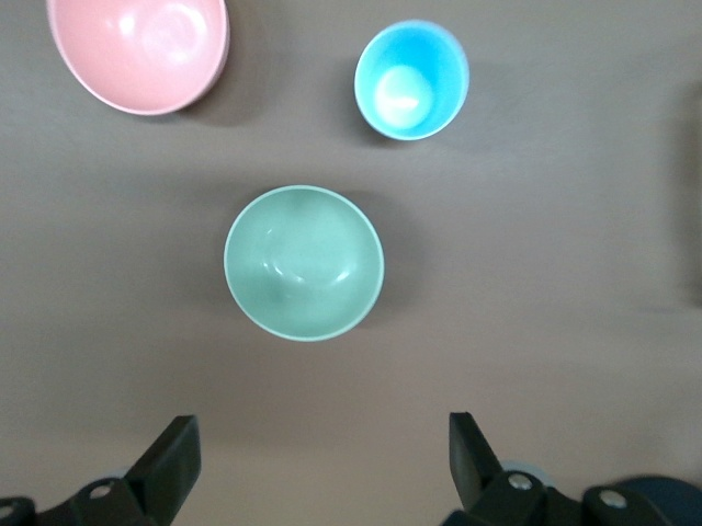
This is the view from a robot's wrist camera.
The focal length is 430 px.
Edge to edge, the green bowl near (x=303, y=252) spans 13.9 centimetres.
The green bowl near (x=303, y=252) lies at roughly 40.7 centimetres from the camera.
